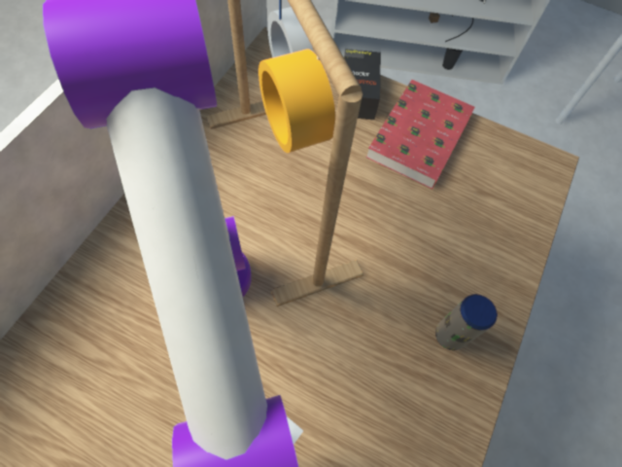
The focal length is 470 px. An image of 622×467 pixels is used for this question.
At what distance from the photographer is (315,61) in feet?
1.489

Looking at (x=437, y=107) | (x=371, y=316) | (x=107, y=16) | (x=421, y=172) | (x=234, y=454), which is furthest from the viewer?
(x=437, y=107)

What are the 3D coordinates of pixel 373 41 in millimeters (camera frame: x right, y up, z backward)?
(263, 804, -1977)

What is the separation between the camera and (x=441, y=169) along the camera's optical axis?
902 millimetres

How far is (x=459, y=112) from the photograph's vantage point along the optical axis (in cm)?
96.9

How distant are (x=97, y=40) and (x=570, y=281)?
161.6cm

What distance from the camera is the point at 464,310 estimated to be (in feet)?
2.191

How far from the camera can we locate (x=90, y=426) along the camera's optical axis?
698mm

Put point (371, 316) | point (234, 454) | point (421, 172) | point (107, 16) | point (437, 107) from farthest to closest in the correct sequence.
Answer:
point (437, 107) > point (421, 172) > point (371, 316) > point (234, 454) > point (107, 16)

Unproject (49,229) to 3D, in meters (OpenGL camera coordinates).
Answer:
(-0.408, 0.007, -0.736)

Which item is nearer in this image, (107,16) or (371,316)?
(107,16)

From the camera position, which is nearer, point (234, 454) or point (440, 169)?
point (234, 454)

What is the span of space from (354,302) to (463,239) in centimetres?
24.1

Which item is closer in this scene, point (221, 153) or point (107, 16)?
point (107, 16)

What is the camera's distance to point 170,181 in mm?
305

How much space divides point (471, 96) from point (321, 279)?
141.3 cm

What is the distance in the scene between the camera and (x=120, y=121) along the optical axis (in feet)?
0.977

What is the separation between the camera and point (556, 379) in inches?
54.83

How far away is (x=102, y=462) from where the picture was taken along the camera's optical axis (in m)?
0.678

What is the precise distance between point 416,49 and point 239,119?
1.285 metres

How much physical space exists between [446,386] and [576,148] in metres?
1.424

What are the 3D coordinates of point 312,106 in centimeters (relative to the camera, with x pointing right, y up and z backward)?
(0.1, 12.1, -45.0)

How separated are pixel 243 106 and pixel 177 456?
0.728 m
